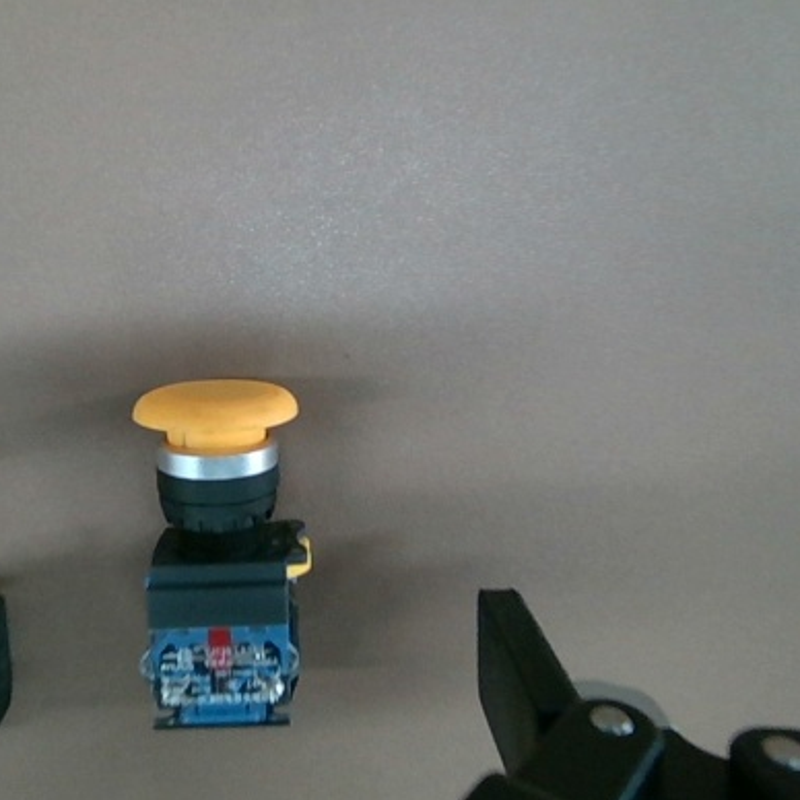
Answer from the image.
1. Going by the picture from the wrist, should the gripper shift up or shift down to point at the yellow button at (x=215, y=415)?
up
